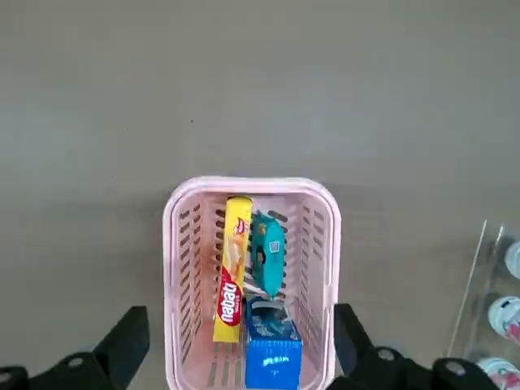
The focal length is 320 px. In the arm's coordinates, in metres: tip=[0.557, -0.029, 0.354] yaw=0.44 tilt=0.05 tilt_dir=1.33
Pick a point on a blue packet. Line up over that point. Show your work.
Blue packet: pixel (273, 350)
Spot straight below the gripper: (249, 224)
Gap right in the picture: about 0.026 m
Gap up in the picture: about -0.127 m
Picture right, in the arm's axes = (cos(yaw), sin(yaw)) = (cos(0.44), sin(0.44)) = (0.905, 0.426)
Picture up, in the arm's axes = (-sin(yaw), cos(yaw)) = (-0.426, 0.905)
Move = gap right * picture right + gap up * picture up = 0.026 * (0.905, 0.426) + (-0.127) * (-0.426, 0.905) = (0.078, -0.104) m
Goal = tip + move = (0.557, -0.029) + (0.078, -0.104) = (0.635, -0.133) m
Distance to move = sqrt(0.078^2 + (-0.104)^2) = 0.130 m
Lined up before moving (within 0.02 m)? 0.130 >= 0.02, so no
